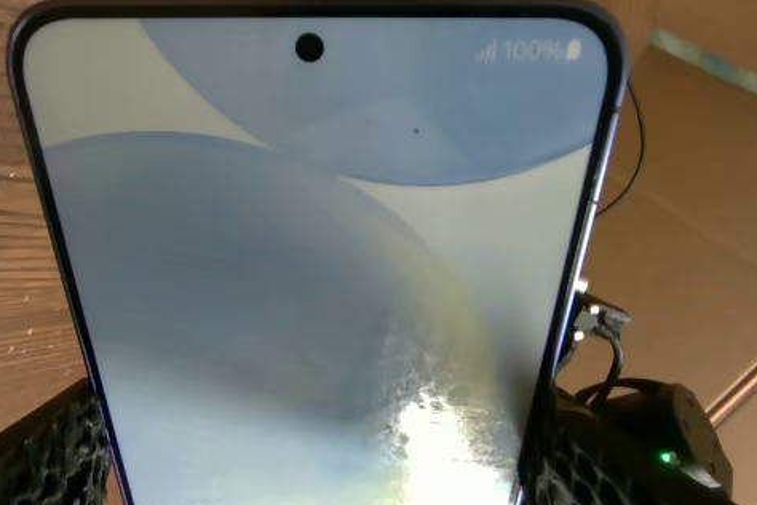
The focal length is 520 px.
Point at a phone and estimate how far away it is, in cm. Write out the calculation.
Pixel: (318, 159)
Edges: (57, 251), (582, 254)
Span in the image = √((582 - 57)² + (254 - 251)²) = 525 px
Real span ≈ 7.6 cm
Distance from the camera = focal length · real span / span in the image = 520 · 7.6 / 525 = 7.5 cm
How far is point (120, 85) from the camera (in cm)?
6.6
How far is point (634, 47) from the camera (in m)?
0.787
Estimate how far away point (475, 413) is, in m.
0.087
